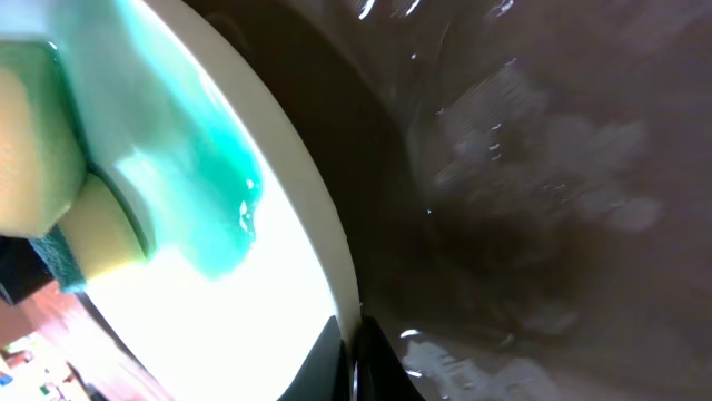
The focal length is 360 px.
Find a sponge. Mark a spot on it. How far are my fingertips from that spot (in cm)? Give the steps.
Where the fingertips would meet: at (351, 331), depth ≈ 9.5 cm
Sponge: at (42, 167), depth ≈ 12.4 cm
Forward = object depth − fingertip depth = 12.4 − 9.5 = 2.9 cm
Right of the fingertips ≈ -10.8 cm
Down from the fingertips ≈ -4.6 cm
Total distance = √(forward² + right² + down²) = √(2.9² + (-10.8)² + (-4.6)²) = 12.1 cm
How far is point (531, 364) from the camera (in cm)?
8.1
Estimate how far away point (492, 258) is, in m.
0.07
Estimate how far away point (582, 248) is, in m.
0.07
